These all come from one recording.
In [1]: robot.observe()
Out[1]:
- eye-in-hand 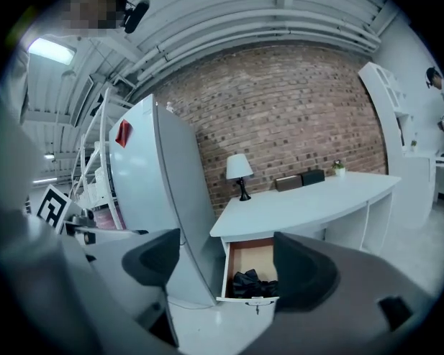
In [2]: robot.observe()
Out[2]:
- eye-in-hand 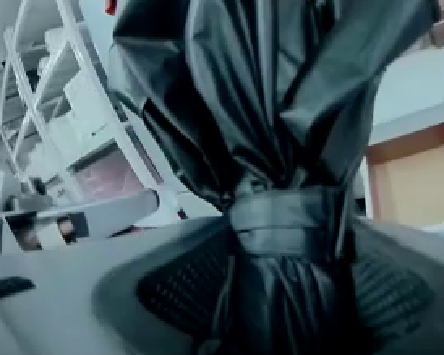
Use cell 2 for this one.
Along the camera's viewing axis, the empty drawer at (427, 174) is 54.5 cm out.
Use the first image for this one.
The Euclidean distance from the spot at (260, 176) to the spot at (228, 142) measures 42.9 cm.
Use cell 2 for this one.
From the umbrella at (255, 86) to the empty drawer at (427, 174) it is 72.5 cm.
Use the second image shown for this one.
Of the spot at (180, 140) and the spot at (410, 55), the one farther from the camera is the spot at (410, 55).
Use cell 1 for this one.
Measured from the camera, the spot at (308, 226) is 35.8 cm away.
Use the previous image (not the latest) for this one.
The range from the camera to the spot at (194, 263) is 51.2 cm.
